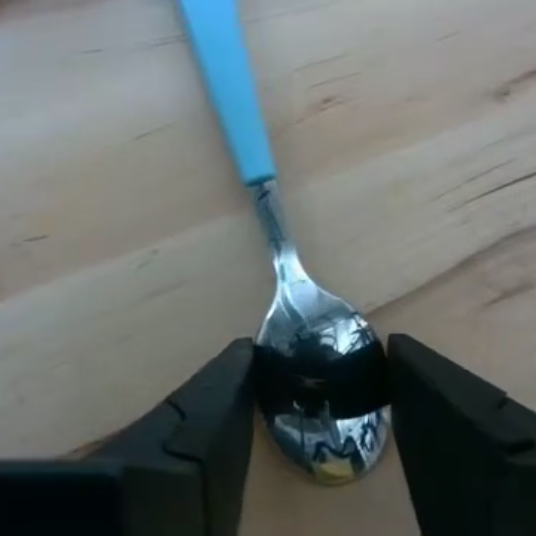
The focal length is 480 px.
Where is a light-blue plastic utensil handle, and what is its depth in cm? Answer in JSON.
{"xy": [231, 99], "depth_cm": 11.6}
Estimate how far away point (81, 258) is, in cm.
11.5
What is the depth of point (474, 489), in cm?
6.6
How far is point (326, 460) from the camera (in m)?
0.102
